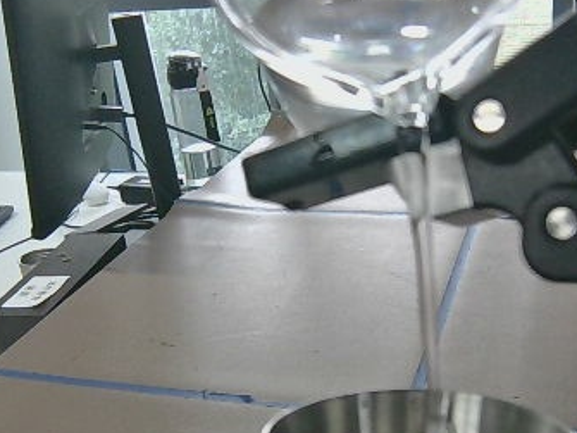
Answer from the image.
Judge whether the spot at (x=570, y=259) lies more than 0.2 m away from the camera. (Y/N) N.
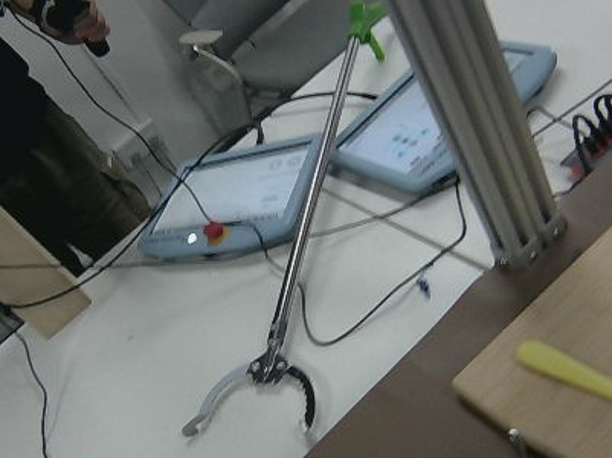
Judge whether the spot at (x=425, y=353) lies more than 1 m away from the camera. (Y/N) N.
